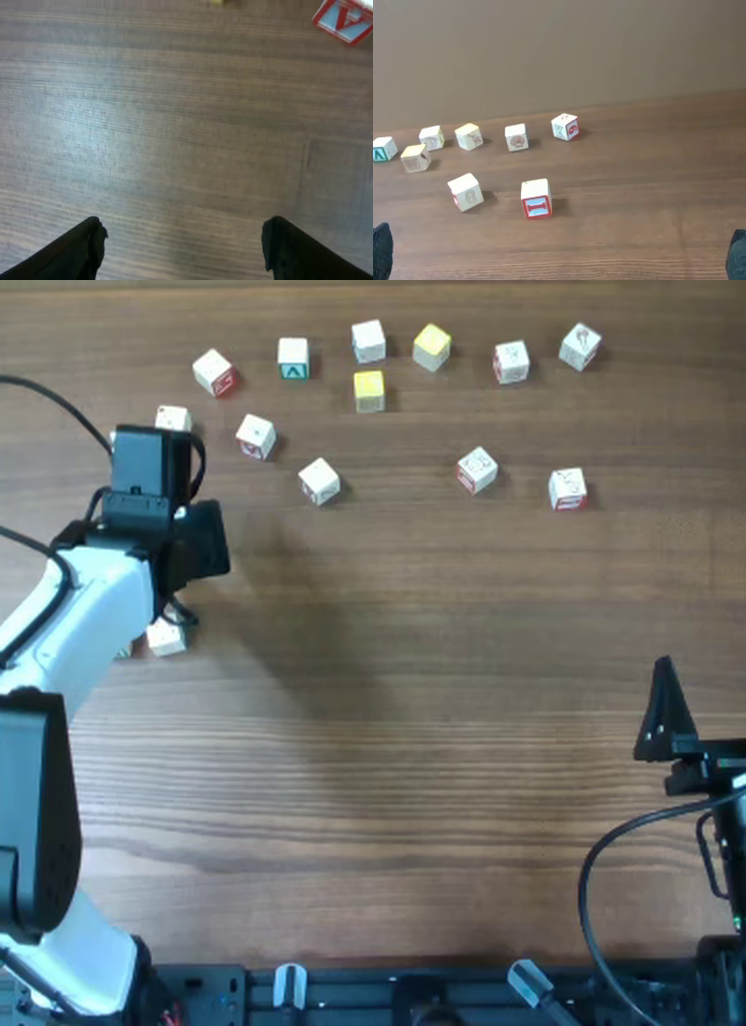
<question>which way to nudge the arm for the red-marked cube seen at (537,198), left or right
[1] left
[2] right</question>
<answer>1</answer>
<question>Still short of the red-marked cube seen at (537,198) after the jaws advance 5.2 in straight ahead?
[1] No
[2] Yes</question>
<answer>2</answer>
